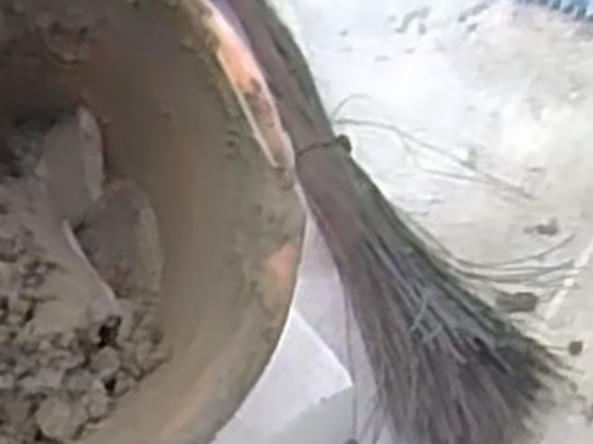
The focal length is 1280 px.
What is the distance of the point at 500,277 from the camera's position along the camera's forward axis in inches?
32.21

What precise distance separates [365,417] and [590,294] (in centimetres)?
18.3

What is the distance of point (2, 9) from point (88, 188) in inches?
4.43

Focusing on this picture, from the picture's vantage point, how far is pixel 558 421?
0.776m

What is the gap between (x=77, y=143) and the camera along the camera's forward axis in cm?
68.2

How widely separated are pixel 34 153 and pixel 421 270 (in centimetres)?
25.4

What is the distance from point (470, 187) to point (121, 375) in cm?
34.2

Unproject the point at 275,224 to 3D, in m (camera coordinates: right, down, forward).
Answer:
(-0.010, 0.001, 0.618)

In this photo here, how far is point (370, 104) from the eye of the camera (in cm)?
93.6

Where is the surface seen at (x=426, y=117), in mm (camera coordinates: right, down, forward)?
(94, -75, 934)

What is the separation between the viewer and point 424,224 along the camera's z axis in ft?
2.882

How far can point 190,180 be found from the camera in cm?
66.6

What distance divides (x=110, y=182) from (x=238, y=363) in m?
0.159

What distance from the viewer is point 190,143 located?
66.0cm

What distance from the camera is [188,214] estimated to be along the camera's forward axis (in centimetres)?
66.8

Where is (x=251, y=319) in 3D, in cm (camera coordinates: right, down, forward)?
(-2.1, 4.6, 60.5)

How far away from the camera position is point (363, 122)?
928mm
